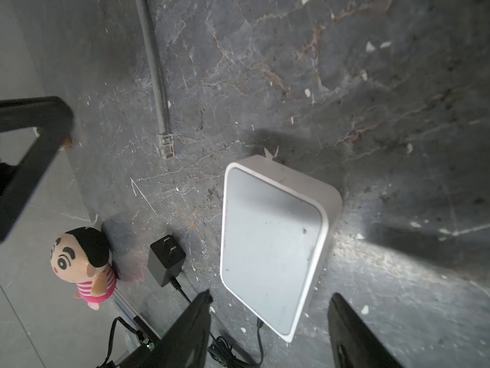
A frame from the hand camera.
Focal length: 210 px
<question>how far do the fingers have to go forward to get to the grey slab @ (413, 133)
A rough figure will do.</question>
<answer>about 0.02 m</answer>
<question>Horizontal and vertical move so the jaws point at the grey slab @ (413, 133)? A rough figure will do.</question>
<answer>0.06 m right and 0.07 m up</answer>
<question>how far do the fingers have to go forward to get to the plug @ (166, 258)
A rough figure will do.</question>
<answer>about 0.11 m</answer>
<question>What side-to-side motion aligns the claw with the plug @ (166, 258)? A rough figure will do.</question>
<answer>0.11 m left</answer>
